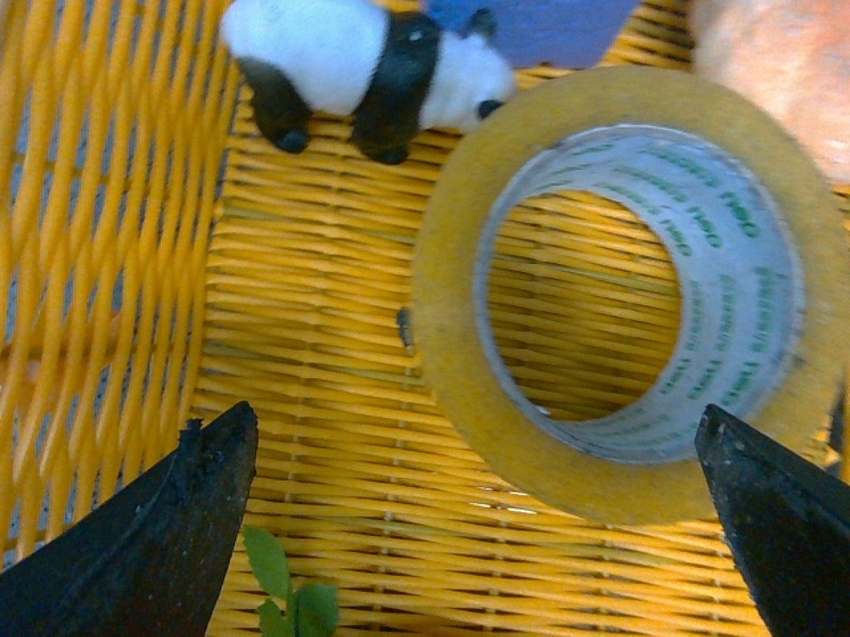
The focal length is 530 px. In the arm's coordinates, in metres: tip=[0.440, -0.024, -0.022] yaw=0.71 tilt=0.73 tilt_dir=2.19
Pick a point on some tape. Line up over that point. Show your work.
Tape: at (662, 142)
Where the gripper would land: (463, 424)
Gap right in the image: about 0.049 m
Gap up in the image: about 0.070 m
Image right, in the arm's axes = (cos(yaw), sin(yaw)) = (cos(0.71), sin(0.71)) = (0.758, 0.652)
Image up, in the arm's axes = (-sin(yaw), cos(yaw)) = (-0.652, 0.758)
Move = gap right * image right + gap up * image up = 0.049 * (0.758, 0.652) + 0.070 * (-0.652, 0.758) = (-0.008, 0.085) m
Goal = tip + move = (0.440, -0.024) + (-0.008, 0.085) = (0.432, 0.061) m
Length of the move = sqrt((-0.008)^2 + 0.085^2) = 0.085 m
Already lined up (within 0.02 m)? 0.085 >= 0.02, so no
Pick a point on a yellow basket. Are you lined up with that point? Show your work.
Yellow basket: at (193, 271)
Where the gripper would land: (463, 424)
Gap right in the image: about -0.074 m
Gap up in the image: about 0.044 m
Image right, in the arm's axes = (cos(yaw), sin(yaw)) = (cos(0.71), sin(0.71)) = (0.758, 0.652)
Image up, in the arm's axes = (-sin(yaw), cos(yaw)) = (-0.652, 0.758)
Move = gap right * image right + gap up * image up = -0.074 * (0.758, 0.652) + 0.044 * (-0.652, 0.758) = (-0.085, -0.015) m
Goal = tip + move = (0.440, -0.024) + (-0.085, -0.015) = (0.355, -0.039) m
Length of the move = sqrt((-0.085)^2 + (-0.015)^2) = 0.086 m
Lined up (within 0.02 m)? 0.086 >= 0.02, so no
